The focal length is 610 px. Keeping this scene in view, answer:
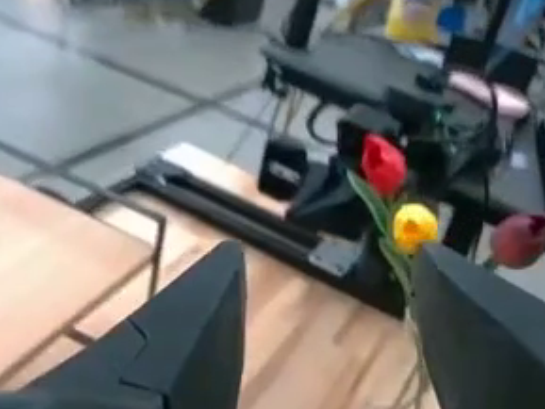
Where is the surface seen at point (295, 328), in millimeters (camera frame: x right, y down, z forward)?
(28, 150, 755)

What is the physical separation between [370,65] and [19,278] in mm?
952

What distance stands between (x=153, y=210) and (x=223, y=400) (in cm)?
85.8

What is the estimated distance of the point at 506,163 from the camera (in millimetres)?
1212

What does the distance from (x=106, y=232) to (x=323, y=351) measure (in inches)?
12.45

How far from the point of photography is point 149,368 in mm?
64

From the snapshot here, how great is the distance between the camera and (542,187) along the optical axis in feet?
3.75

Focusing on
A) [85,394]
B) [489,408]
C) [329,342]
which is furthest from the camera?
[329,342]

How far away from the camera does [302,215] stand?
0.54 meters

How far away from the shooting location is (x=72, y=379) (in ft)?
0.20

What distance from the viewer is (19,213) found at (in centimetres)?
53.6

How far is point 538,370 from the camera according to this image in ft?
0.22

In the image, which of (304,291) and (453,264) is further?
(304,291)

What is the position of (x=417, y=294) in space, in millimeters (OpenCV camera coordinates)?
(25, 15, 105)

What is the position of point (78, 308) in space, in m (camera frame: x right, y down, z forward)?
(-0.144, 0.076, 0.461)

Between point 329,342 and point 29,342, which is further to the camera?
point 329,342

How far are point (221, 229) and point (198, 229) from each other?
34 millimetres

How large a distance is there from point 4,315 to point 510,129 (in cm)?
112.6

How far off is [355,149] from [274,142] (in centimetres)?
9.0

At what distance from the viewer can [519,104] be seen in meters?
1.32

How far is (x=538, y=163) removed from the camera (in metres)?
1.25

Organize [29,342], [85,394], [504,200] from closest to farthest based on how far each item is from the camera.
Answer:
[85,394]
[29,342]
[504,200]

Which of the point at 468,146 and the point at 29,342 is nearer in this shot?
the point at 29,342
